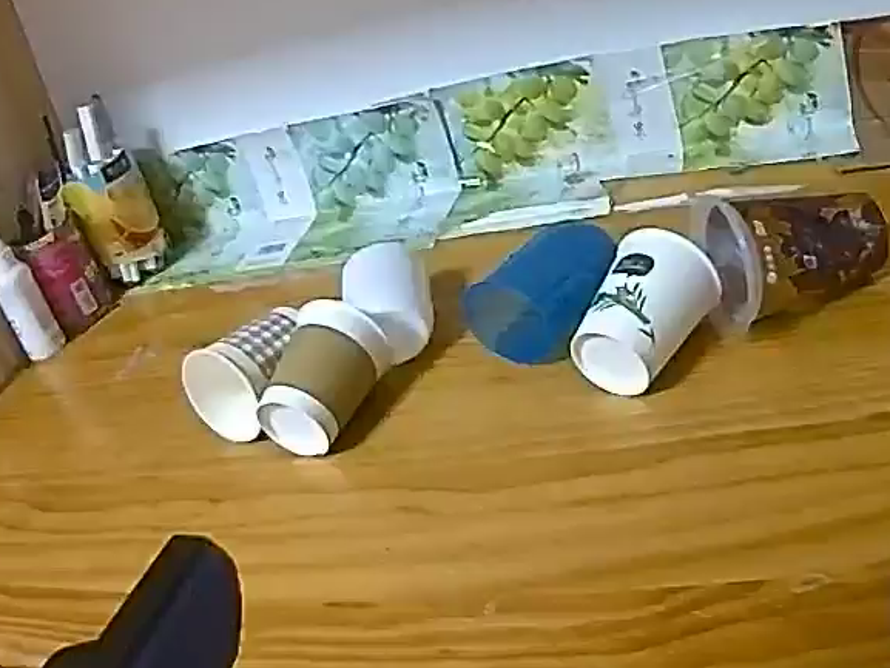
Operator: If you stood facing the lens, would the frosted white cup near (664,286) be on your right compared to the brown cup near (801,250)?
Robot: yes
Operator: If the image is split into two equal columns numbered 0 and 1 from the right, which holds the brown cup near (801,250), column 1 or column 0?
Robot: column 0
